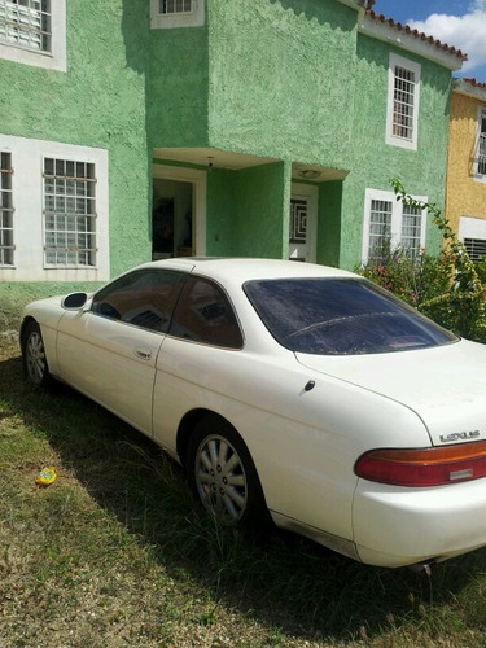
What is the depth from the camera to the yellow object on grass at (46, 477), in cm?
360.7
